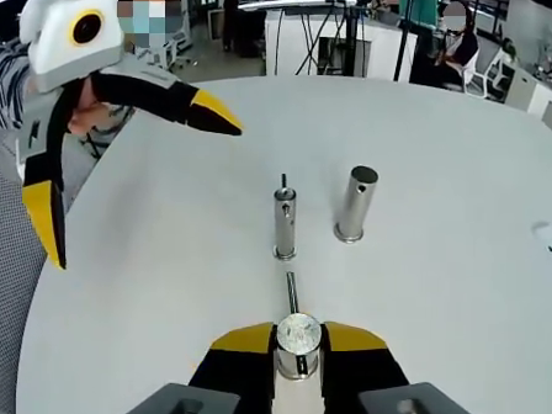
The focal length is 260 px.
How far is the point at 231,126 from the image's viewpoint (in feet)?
0.646

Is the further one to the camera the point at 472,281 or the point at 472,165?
the point at 472,165

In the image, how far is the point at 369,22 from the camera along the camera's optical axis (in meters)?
1.665

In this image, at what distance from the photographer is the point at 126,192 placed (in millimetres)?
264

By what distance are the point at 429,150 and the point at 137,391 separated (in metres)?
0.413

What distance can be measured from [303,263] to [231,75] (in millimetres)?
2950

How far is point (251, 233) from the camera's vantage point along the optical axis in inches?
8.75

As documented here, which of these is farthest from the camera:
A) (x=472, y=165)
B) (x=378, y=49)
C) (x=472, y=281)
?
(x=378, y=49)

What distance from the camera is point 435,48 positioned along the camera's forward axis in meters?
1.624

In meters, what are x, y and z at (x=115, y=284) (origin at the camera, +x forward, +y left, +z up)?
(0.186, 0.138, -0.065)

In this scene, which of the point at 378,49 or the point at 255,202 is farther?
the point at 378,49

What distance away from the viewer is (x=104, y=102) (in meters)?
0.184

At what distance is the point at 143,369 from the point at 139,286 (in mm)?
69

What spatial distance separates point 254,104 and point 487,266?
0.395 meters

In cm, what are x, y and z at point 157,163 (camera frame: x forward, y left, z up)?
(30.1, 14.9, 5.5)

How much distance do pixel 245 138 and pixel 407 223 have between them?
0.220 meters

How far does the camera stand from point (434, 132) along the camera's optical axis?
0.349 m

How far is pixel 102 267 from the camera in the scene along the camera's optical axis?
0.196 metres

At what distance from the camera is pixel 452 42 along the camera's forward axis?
1.511 metres

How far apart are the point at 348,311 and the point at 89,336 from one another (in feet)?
0.674

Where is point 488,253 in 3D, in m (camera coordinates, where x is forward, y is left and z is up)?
(0.194, -0.211, -0.046)

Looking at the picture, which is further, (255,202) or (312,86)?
(312,86)

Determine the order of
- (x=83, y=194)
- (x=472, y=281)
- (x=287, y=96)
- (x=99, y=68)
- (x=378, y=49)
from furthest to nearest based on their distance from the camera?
(x=378, y=49) → (x=287, y=96) → (x=83, y=194) → (x=472, y=281) → (x=99, y=68)
